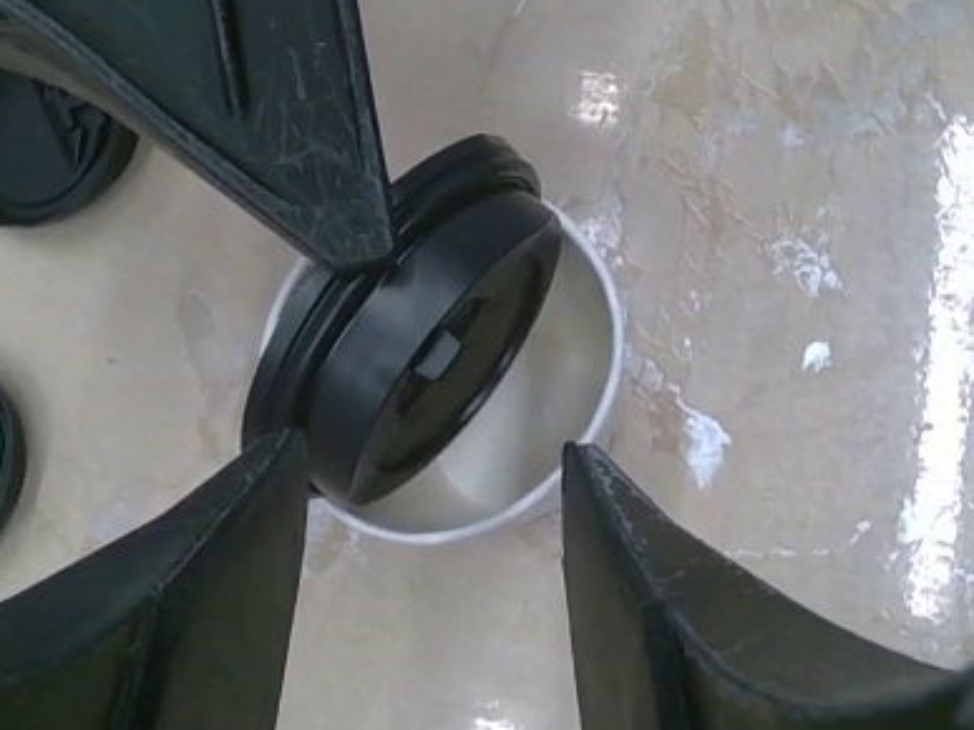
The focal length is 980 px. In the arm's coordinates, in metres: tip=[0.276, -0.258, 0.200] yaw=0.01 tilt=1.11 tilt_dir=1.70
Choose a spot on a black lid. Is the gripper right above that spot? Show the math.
Black lid: at (383, 361)
Going straight down, the gripper lands at: (591, 519)
Error right in the image ≈ -0.017 m
Error up in the image ≈ 0.021 m
Image right, in the arm's axes = (cos(yaw), sin(yaw)) = (cos(0.01), sin(0.01)) = (1.000, 0.010)
Image up, in the arm's axes = (-sin(yaw), cos(yaw)) = (-0.010, 1.000)
Move = error right × image right + error up × image up = -0.017 × (1.000, 0.010) + 0.021 × (-0.010, 1.000) = (-0.017, 0.021) m
Target = tip + move = (0.276, -0.258) + (-0.017, 0.021) = (0.259, -0.237) m
Length of the move = √((-0.017)² + 0.021²) = 0.027 m
Lined up (within 0.02 m)? 0.027 ≥ 0.02, so no
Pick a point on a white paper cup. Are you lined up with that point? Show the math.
White paper cup: at (497, 479)
Going straight down, the gripper lands at: (591, 519)
Error right in the image ≈ -0.032 m
Error up in the image ≈ 0.013 m
Image right, in the arm's axes = (cos(yaw), sin(yaw)) = (cos(0.01), sin(0.01)) = (1.000, 0.010)
Image up, in the arm's axes = (-sin(yaw), cos(yaw)) = (-0.010, 1.000)
Move = error right × image right + error up × image up = -0.032 × (1.000, 0.010) + 0.013 × (-0.010, 1.000) = (-0.032, 0.013) m
Target = tip + move = (0.276, -0.258) + (-0.032, 0.013) = (0.244, -0.245) m
Length of the move = √((-0.032)² + 0.013²) = 0.035 m
Lined up (within 0.02 m)? 0.035 ≥ 0.02, so no
